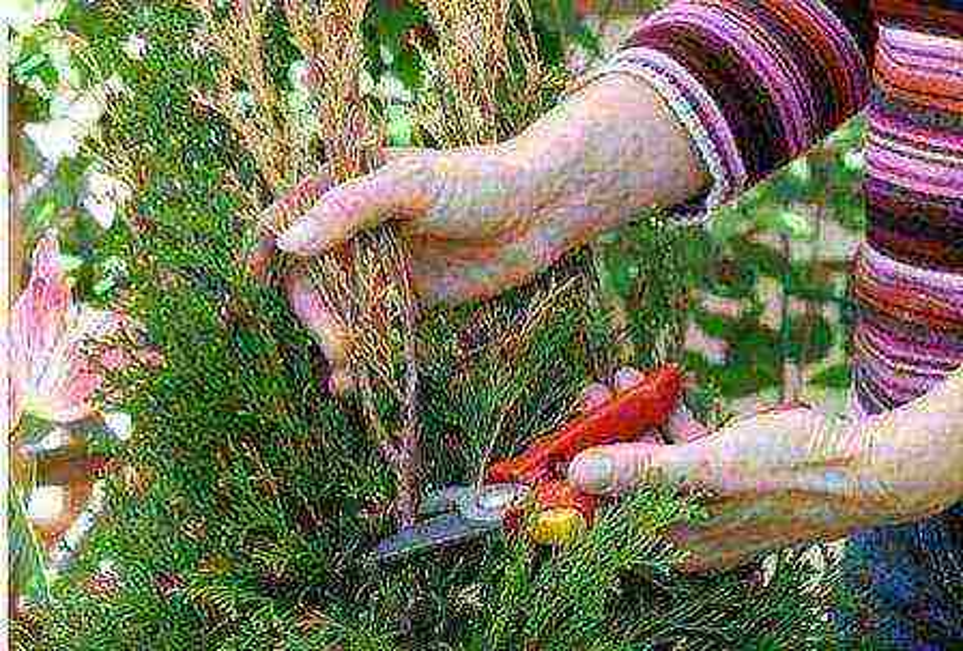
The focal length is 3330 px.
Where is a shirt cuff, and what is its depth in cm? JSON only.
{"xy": [691, 121], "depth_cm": 194.1}
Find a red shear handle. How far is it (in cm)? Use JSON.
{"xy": [598, 428], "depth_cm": 180.2}
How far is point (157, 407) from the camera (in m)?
1.823
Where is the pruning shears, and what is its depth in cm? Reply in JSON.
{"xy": [538, 478], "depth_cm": 178.3}
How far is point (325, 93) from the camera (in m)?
1.741
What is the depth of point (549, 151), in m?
1.881
